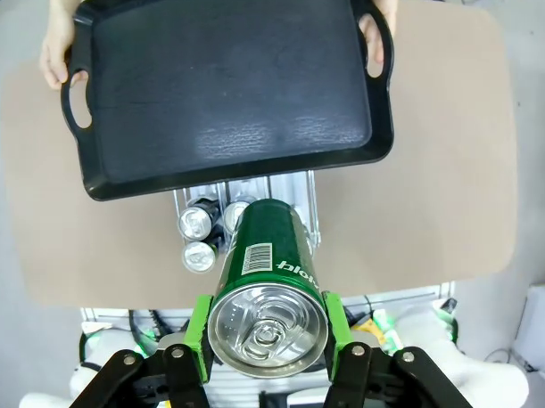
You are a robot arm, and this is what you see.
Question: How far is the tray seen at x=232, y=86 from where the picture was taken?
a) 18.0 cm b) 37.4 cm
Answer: b) 37.4 cm

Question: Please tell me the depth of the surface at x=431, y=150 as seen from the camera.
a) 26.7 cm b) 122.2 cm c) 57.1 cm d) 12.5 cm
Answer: c) 57.1 cm

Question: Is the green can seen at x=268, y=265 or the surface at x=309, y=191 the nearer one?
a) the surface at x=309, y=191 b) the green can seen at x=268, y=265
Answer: b) the green can seen at x=268, y=265

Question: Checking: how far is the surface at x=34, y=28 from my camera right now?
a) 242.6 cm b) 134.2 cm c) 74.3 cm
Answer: b) 134.2 cm

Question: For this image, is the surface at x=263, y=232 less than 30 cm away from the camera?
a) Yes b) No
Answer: a) Yes

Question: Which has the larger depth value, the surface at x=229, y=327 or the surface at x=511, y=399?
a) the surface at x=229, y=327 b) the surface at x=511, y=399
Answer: b) the surface at x=511, y=399

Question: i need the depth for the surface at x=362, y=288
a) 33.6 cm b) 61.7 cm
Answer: b) 61.7 cm

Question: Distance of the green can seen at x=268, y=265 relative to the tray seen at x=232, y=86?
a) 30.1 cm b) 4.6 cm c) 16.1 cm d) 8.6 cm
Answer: a) 30.1 cm

